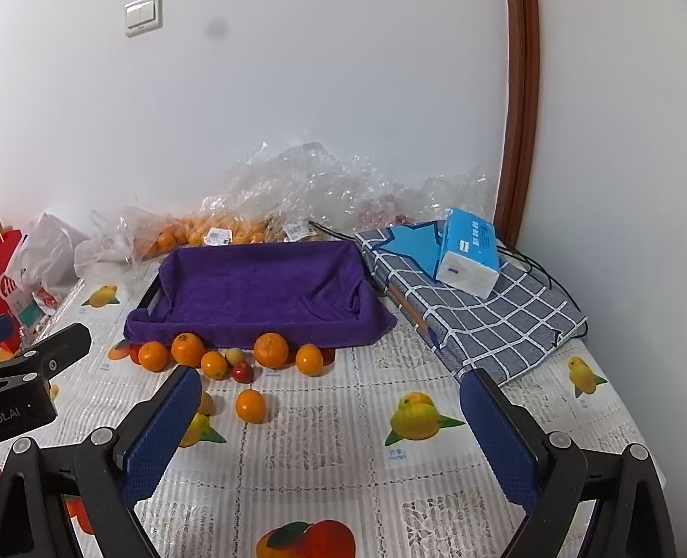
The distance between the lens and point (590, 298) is 473 mm.
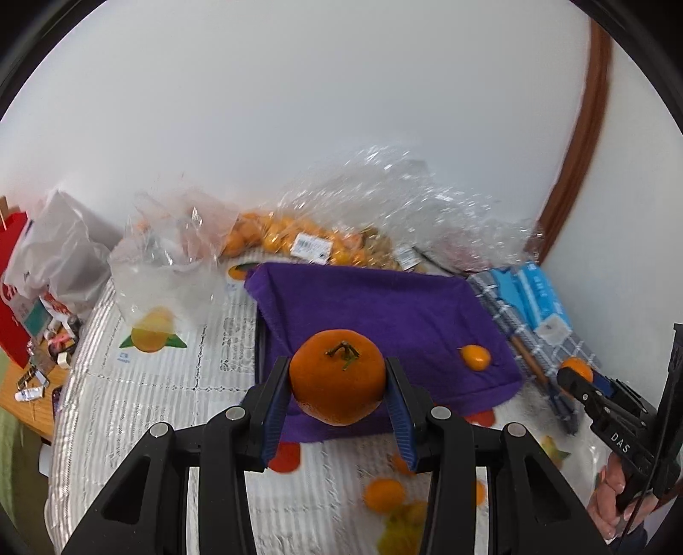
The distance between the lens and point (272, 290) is 307 mm.
